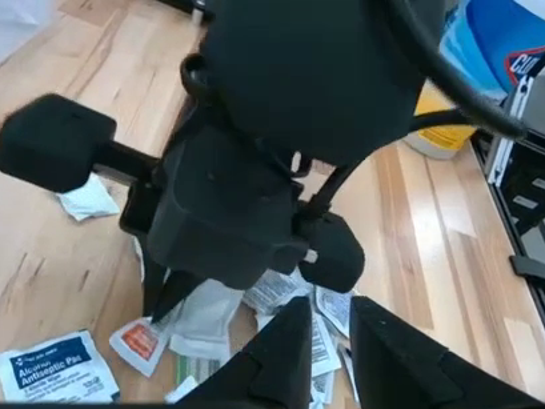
the white packet @ [55, 372] left-right relation to gripper:
Left
the white packet @ [55, 372] vertical offset from gripper line, tool frame:
Down 9 cm
fingertips to the white packet @ [55, 372] along approach axis:
9 cm
